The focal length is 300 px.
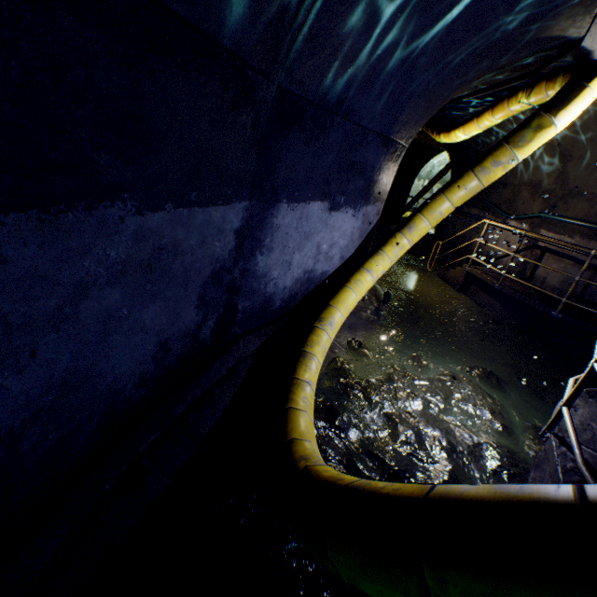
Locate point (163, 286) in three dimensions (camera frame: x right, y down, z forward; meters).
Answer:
(-0.96, -0.08, 2.13)

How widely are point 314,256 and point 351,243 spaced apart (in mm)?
892

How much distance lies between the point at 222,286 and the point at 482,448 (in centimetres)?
325

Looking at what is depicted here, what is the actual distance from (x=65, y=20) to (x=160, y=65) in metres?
0.48

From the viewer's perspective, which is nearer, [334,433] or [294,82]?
[294,82]

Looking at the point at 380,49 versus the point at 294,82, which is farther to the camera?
the point at 380,49

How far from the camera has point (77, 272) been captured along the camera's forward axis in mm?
1480

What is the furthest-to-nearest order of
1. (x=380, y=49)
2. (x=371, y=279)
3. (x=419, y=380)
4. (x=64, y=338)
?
(x=371, y=279) > (x=419, y=380) > (x=380, y=49) > (x=64, y=338)

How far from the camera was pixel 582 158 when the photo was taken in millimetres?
6434

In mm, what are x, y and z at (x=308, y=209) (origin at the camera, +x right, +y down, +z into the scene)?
(120, -1093, 3664)

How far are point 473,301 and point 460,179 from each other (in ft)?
14.3

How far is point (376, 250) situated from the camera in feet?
15.9

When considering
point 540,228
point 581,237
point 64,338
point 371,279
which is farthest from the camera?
point 540,228

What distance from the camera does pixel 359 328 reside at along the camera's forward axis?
205 inches

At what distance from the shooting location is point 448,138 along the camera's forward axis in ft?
25.7

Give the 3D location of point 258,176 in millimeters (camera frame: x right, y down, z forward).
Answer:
(-372, -1142, 2801)

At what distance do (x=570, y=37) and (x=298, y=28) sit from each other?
424 cm

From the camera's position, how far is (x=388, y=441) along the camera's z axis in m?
3.19

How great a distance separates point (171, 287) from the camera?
221 centimetres

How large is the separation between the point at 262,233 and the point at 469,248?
376 inches

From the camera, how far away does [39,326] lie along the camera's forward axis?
136 cm

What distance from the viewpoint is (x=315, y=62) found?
2.58m
